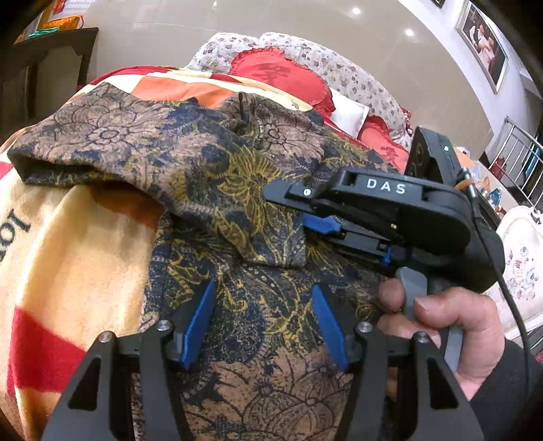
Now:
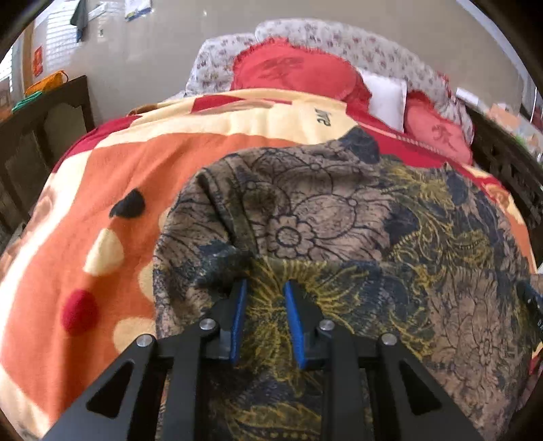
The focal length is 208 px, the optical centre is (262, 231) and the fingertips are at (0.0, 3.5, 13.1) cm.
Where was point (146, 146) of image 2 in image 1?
[193, 84]
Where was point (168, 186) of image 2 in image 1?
[210, 103]
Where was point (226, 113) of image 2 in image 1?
[239, 85]
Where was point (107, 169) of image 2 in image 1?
[160, 88]
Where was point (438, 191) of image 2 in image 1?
[358, 151]
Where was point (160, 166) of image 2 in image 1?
[206, 94]
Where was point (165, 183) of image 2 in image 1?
[209, 102]
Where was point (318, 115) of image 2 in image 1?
[292, 103]
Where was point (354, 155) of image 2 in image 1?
[308, 118]
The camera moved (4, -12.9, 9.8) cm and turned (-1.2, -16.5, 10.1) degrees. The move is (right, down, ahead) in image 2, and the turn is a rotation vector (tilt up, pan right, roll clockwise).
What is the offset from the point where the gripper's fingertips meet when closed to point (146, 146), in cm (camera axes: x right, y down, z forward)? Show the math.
Match in image 1: (193, 84)
Lens distortion: too large to triangulate
Depth: about 16.3 cm
Right of the camera: about -11.0 cm
Down from the camera: about -8.1 cm
Offset = (right, down, depth) - fingertips = (-11.0, -8.1, 16.3) - (0.0, 3.5, 13.1) = (-11.0, -11.6, 3.2) cm
Between the fingers? no
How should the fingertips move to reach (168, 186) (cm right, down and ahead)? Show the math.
Match in image 1: (210, 103)
Lens distortion: too large to triangulate
Depth: about 14.0 cm
Right of the camera: about -6.9 cm
Down from the camera: about -3.3 cm
Offset = (right, down, depth) - fingertips = (-6.9, -3.3, 14.0) - (0.0, 3.5, 13.1) = (-6.9, -6.8, 0.9) cm
Between the fingers? no
